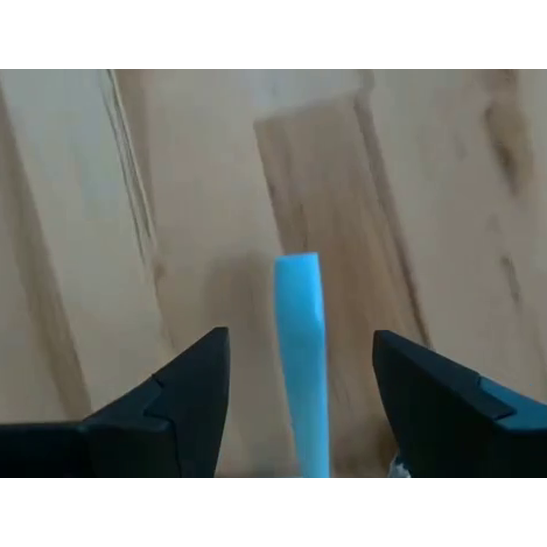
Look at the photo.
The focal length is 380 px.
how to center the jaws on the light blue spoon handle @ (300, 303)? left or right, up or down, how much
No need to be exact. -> 3 millimeters left and 8 millimeters up.
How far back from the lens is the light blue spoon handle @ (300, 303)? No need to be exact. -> 115 millimeters.
